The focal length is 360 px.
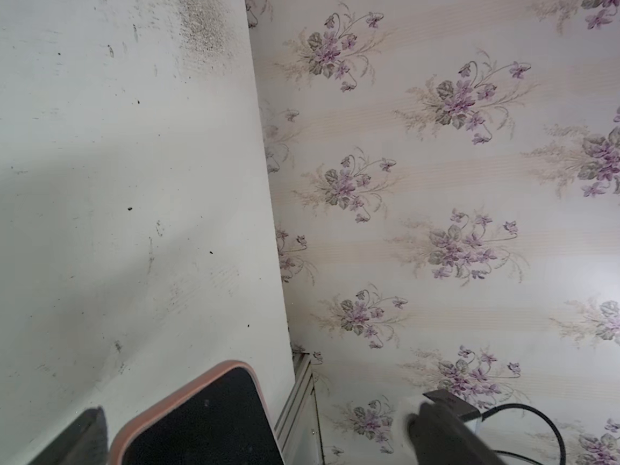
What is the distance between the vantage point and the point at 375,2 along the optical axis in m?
0.56

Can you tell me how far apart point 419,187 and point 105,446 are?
0.59 meters

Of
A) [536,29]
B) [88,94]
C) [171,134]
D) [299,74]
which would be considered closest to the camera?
[88,94]

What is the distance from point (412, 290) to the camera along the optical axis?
2.212 ft

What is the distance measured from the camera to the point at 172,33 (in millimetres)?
350

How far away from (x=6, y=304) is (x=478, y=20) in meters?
0.63

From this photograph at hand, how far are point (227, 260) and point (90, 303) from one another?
0.673 ft

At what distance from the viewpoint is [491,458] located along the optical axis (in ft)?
0.26

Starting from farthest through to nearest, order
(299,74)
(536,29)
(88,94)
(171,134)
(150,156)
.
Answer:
(299,74) → (536,29) → (171,134) → (150,156) → (88,94)

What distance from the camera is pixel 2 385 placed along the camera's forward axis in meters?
0.19

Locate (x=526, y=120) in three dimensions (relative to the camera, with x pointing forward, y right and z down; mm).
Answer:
(564, 308, -153)

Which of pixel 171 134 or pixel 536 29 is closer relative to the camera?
pixel 171 134

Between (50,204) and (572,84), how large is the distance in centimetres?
64.0

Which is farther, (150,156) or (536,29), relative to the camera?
(536,29)

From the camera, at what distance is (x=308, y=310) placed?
2.410ft

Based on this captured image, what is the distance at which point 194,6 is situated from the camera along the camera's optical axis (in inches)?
15.34

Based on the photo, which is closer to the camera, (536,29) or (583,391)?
(536,29)

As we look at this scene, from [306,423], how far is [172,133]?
58.6 centimetres

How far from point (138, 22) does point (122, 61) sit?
46 millimetres

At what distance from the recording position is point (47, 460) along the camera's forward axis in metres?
0.07

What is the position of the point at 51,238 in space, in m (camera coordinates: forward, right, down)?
(0.220, -0.171, 0.004)

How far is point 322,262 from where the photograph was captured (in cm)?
70.0

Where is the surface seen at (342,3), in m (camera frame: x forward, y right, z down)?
(0.569, 0.047, -0.337)
